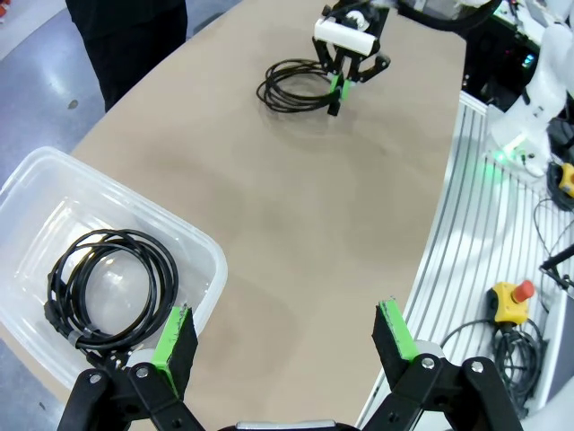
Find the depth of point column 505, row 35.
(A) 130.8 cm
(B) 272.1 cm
A
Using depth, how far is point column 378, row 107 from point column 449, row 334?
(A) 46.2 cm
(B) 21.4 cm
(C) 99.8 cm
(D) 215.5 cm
A
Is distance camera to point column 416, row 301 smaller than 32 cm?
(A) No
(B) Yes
A
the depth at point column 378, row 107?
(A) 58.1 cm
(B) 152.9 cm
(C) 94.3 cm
A
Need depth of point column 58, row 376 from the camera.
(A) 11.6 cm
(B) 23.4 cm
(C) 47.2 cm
B
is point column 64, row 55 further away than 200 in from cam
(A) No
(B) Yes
A
